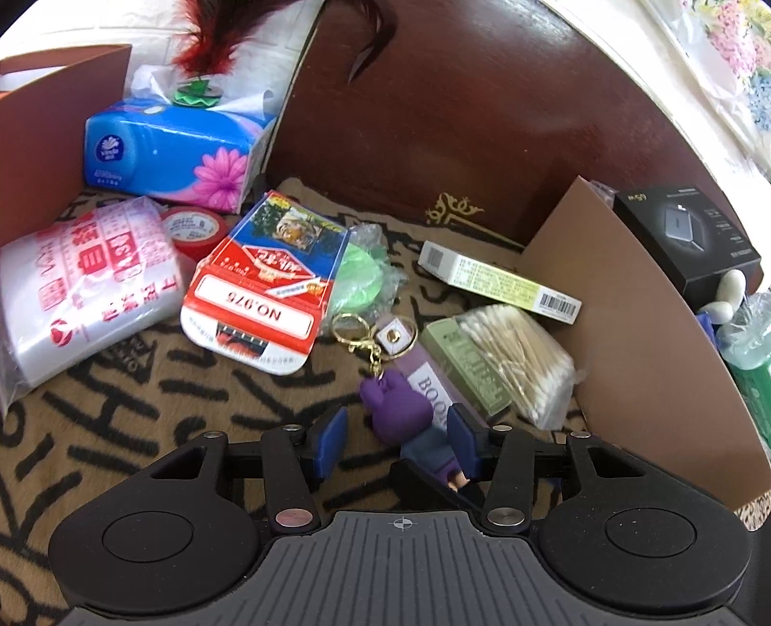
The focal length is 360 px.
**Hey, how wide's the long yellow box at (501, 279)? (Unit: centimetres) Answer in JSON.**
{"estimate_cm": 2.2}

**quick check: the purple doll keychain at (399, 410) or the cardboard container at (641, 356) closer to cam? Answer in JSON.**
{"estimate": "purple doll keychain"}

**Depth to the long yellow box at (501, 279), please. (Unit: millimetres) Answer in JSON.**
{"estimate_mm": 235}

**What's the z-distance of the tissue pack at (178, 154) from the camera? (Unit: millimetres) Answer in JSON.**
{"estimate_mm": 182}

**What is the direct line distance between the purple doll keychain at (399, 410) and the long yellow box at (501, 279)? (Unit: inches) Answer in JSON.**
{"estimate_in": 4.9}

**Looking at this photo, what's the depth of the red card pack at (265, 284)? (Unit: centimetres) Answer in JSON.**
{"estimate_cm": 14.9}

